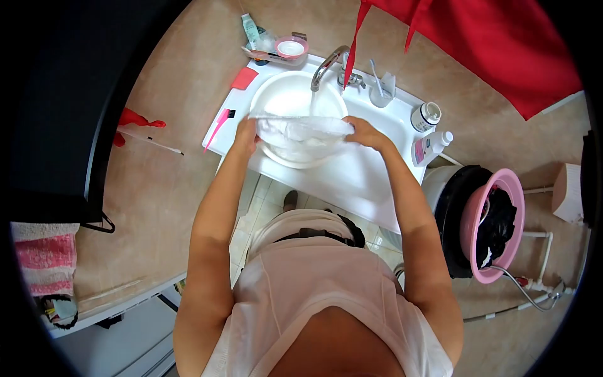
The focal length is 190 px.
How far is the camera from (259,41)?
1.911ft

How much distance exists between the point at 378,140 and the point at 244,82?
0.570m

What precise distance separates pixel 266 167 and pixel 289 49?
1.387 ft

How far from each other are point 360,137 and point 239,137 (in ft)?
0.977

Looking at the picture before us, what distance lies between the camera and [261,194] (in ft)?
4.585

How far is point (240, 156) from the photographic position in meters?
0.417

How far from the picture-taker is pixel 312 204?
141.1 centimetres

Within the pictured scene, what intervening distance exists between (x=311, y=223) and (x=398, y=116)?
0.524 metres

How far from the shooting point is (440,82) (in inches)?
18.20

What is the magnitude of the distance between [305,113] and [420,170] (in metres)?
0.495

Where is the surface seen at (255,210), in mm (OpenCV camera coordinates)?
(-341, 238, 1381)

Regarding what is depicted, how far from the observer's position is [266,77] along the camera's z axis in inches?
26.91

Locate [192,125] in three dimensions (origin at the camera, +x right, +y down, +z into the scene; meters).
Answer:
(-0.381, -0.182, 0.574)

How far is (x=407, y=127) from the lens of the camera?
2.062ft

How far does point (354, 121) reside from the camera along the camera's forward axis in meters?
0.489

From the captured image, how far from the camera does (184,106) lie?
1.617ft

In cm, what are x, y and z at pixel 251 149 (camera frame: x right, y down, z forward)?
(-12.1, -6.9, 45.2)

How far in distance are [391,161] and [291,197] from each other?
3.297 ft
